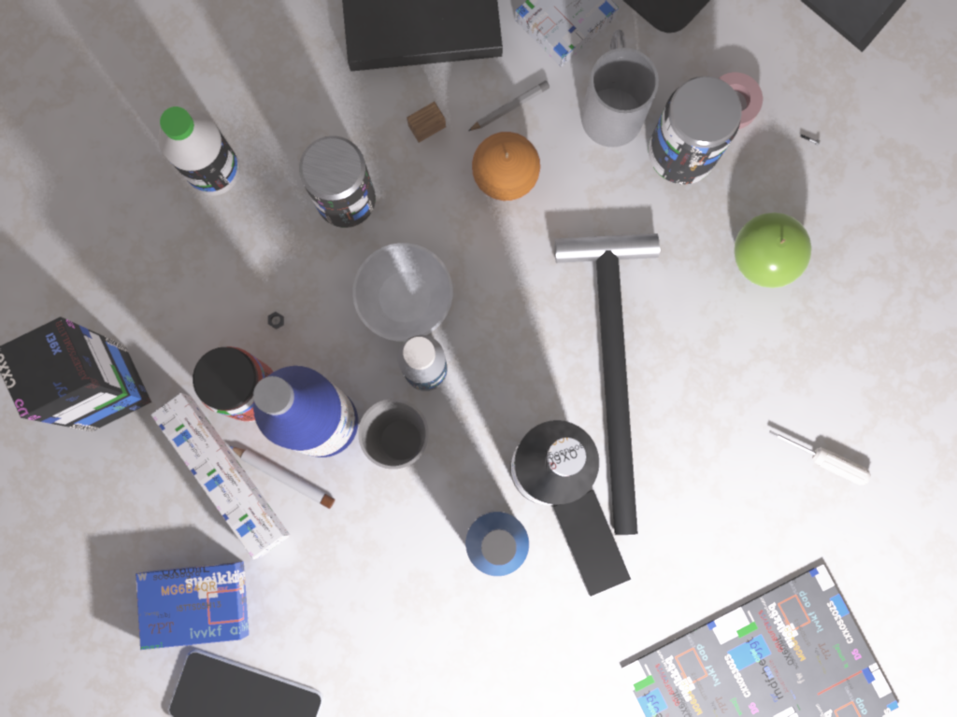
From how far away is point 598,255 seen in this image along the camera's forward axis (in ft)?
4.006

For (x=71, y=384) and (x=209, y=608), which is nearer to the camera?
(x=71, y=384)

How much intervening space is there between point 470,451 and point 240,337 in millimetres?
277

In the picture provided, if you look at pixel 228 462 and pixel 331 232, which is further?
pixel 331 232

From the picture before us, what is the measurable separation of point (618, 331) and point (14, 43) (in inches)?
29.28

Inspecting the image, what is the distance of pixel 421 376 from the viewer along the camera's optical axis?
1.120 metres

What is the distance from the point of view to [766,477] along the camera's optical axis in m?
1.213

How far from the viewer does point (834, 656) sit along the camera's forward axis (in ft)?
3.867

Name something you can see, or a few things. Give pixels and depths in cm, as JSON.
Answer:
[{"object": "jar", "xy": [229, 381], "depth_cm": 109.9}, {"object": "mug", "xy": [621, 91], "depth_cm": 126.4}]

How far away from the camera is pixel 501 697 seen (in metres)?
1.184

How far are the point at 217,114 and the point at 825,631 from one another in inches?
33.72

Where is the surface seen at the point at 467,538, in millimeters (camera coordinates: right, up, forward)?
(-10, -168, 1064)

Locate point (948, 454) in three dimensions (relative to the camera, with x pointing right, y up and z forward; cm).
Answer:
(50.0, -10.2, 121.6)

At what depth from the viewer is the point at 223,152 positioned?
1.178 metres

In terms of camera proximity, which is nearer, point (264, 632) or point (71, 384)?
point (71, 384)

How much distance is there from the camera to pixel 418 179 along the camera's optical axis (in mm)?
1255

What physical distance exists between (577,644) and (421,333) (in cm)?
36.4

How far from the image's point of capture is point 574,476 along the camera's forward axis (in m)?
0.982
